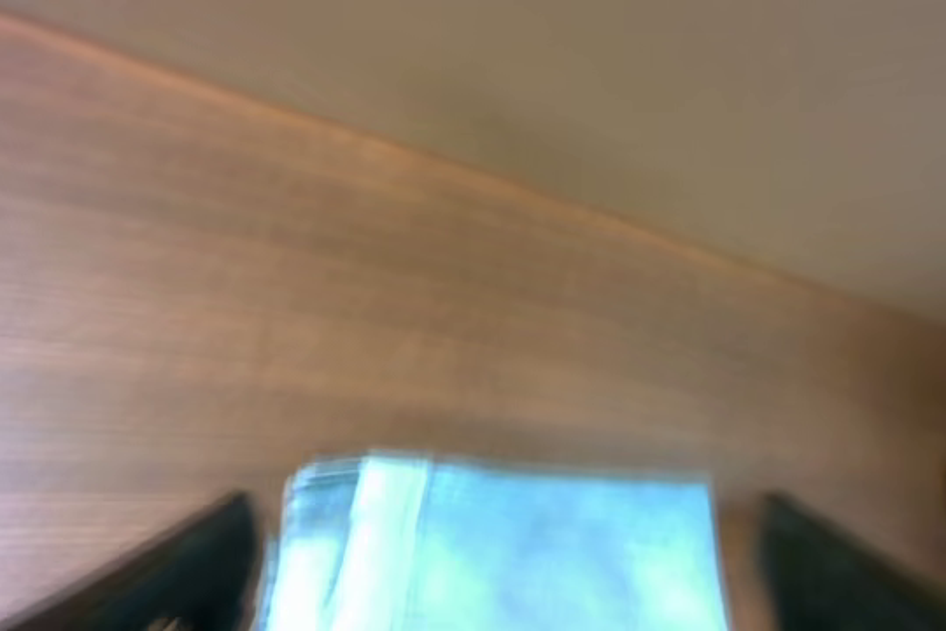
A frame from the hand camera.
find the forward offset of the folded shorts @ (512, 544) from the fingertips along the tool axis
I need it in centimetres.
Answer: About 16.5 centimetres along the axis.
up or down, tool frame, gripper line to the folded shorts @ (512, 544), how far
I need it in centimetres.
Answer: Jog 18.9 centimetres down.
